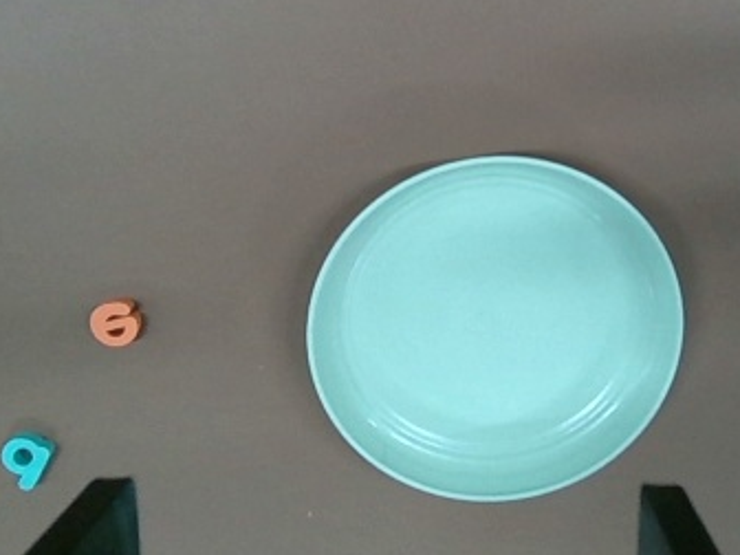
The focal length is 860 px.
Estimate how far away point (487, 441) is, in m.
0.486
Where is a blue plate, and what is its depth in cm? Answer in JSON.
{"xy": [494, 333], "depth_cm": 47.0}
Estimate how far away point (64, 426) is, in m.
0.482
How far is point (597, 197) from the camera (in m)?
0.437
